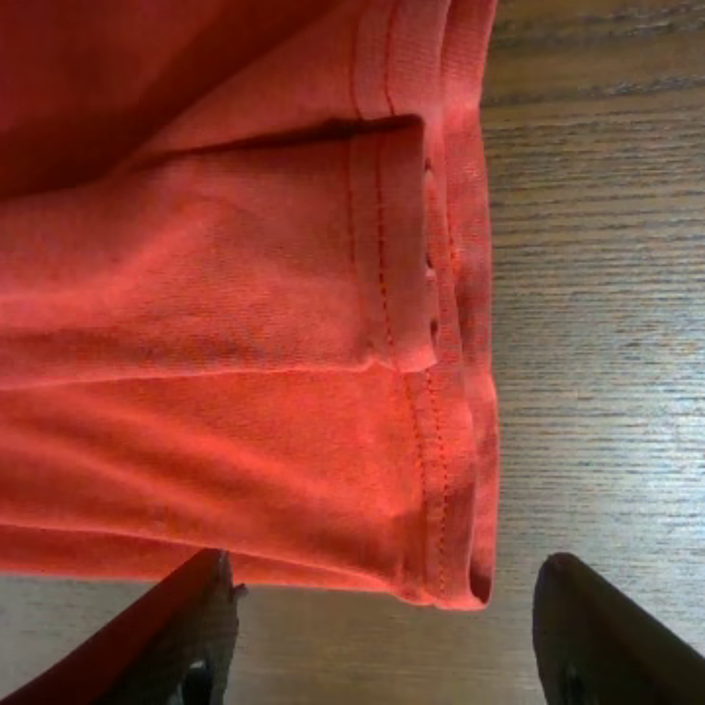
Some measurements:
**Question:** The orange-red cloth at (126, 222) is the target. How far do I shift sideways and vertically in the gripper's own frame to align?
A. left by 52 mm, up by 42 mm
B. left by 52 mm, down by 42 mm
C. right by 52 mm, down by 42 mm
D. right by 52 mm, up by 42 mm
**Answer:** A

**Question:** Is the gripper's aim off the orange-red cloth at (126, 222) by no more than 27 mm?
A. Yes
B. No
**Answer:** B

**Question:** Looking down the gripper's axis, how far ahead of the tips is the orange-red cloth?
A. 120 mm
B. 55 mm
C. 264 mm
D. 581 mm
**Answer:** B

